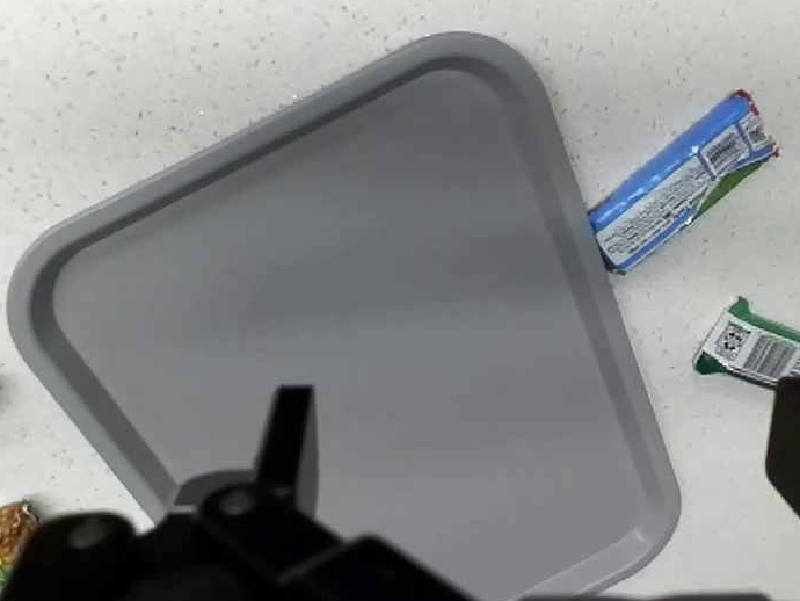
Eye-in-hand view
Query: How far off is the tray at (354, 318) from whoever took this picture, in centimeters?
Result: Approximately 49.0 cm.
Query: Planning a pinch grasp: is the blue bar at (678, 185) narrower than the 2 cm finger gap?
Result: No.
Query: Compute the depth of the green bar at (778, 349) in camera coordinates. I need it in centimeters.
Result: Approximately 55.5 cm.
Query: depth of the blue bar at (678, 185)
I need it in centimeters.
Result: Approximately 48.4 cm.
